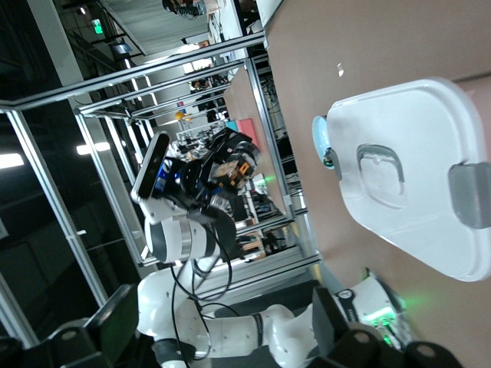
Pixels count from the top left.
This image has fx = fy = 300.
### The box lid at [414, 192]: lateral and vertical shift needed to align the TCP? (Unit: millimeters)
219 right, 28 up

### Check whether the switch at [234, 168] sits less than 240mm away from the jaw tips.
no

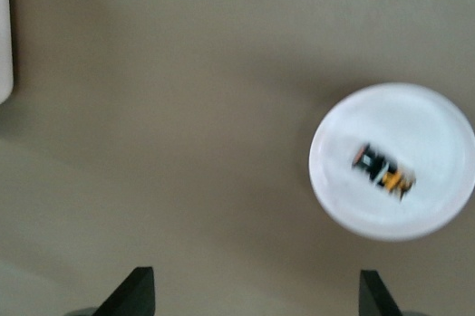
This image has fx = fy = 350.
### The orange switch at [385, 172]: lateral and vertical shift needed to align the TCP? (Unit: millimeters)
126 right, 10 up

